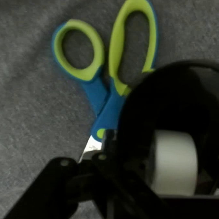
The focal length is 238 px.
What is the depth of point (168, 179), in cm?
11.5
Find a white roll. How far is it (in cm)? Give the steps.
Pixel: (176, 163)
Edges: (154, 161), (198, 165)
Size in the image = √((198 - 154)² + (165 - 161)²) = 44 px
Physical size ≈ 2.2 cm
Depth = focal length × physical size / size in the image = 238 × 2.2 / 44 = 11.9 cm
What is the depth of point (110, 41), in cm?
19.6
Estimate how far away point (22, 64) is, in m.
0.201
